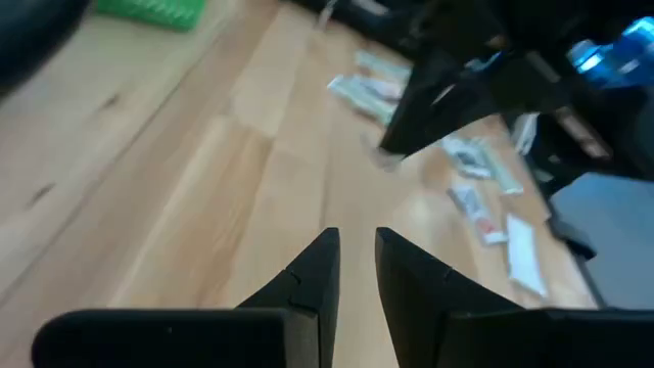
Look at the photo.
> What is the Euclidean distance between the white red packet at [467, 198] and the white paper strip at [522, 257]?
7.0 centimetres
